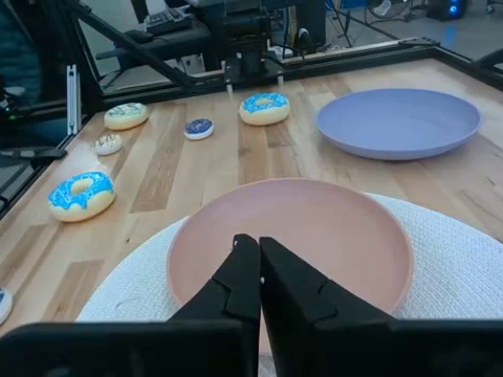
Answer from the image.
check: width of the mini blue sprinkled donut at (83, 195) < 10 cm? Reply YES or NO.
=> YES
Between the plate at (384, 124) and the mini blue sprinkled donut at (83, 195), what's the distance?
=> 41.3 cm
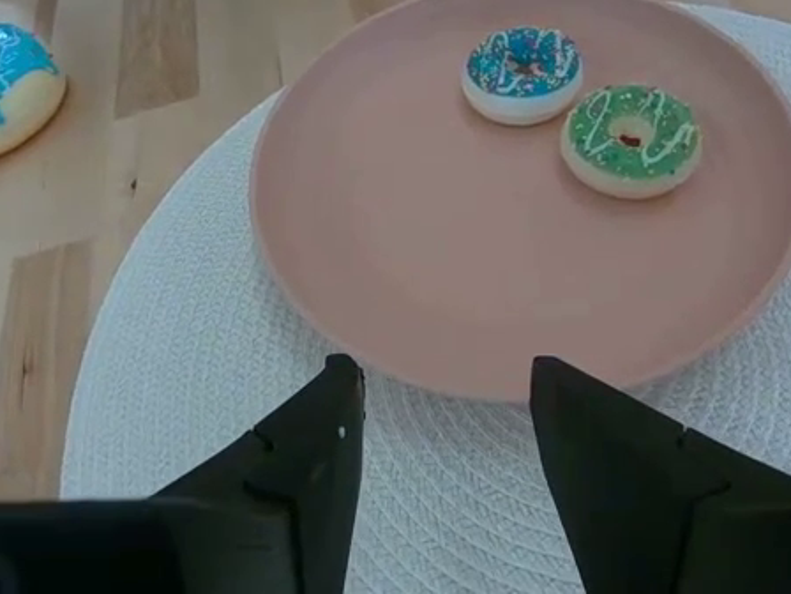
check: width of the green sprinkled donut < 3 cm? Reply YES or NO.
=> NO
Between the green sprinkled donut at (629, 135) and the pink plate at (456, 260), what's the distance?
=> 8.1 cm
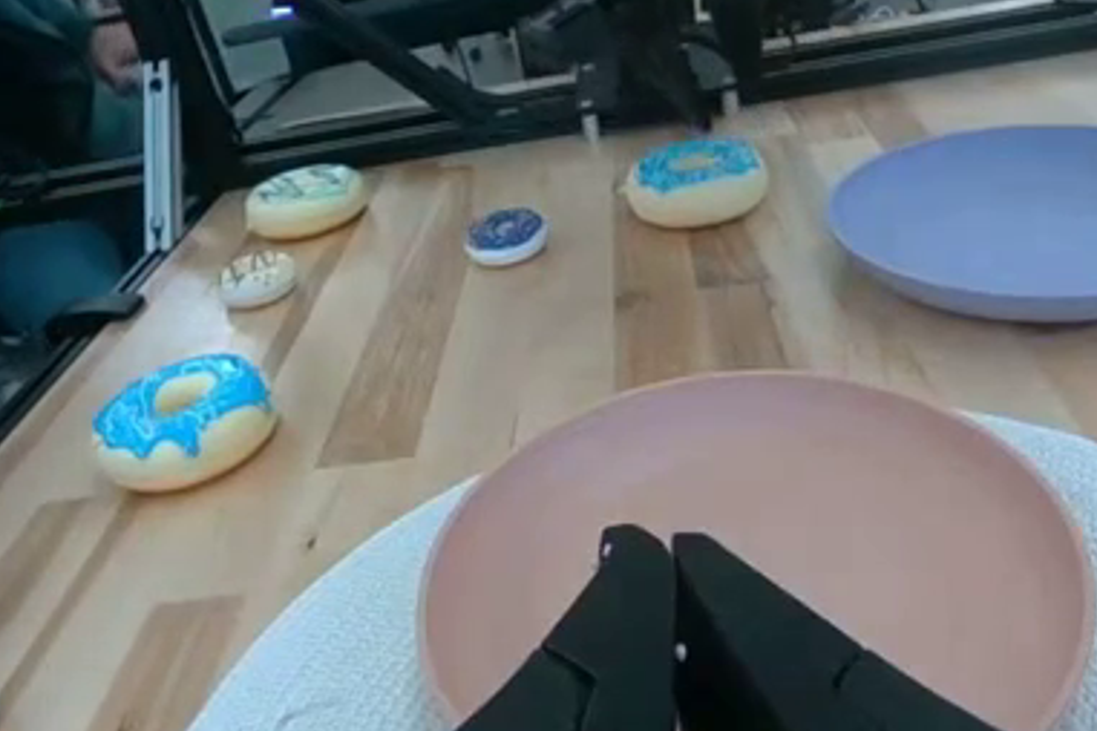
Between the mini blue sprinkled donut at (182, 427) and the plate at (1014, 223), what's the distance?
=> 41.5 cm
